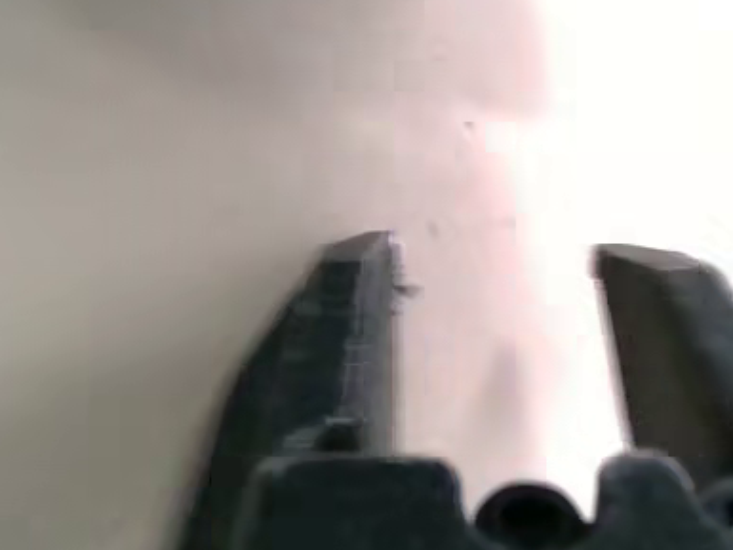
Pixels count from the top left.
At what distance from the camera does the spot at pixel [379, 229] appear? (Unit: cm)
The estimated depth of the spot at pixel [379, 229] from the camera is 11.4cm.
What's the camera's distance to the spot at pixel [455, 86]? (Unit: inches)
The distance between the lens and the spot at pixel [455, 86] is 5.5in.
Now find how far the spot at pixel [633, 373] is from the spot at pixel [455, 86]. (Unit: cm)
The direct distance between the spot at pixel [455, 86] and the spot at pixel [633, 373] works out to 6.6cm.
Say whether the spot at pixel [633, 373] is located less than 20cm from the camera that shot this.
Yes.
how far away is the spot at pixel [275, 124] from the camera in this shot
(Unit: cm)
The spot at pixel [275, 124] is at a depth of 10.4cm.
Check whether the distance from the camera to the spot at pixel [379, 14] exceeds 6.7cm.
Yes.
